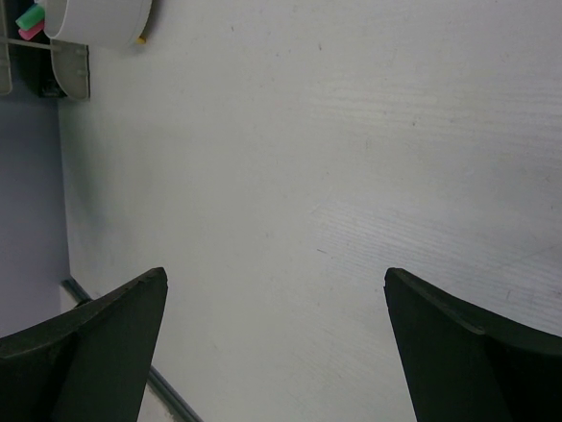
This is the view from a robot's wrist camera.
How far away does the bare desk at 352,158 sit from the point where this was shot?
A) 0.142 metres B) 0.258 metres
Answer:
B
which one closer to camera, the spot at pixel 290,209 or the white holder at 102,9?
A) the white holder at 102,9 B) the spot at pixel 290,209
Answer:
B
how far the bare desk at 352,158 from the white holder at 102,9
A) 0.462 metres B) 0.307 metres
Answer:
B
